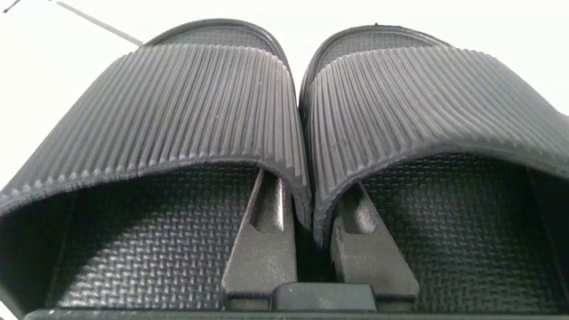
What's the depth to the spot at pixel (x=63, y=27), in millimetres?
Its depth is about 1639mm.

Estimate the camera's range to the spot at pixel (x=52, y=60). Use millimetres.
Somewhere near 1574mm.

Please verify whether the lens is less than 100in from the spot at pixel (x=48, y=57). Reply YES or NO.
YES

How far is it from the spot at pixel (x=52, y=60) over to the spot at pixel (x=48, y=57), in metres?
About 0.038m, straight-line.

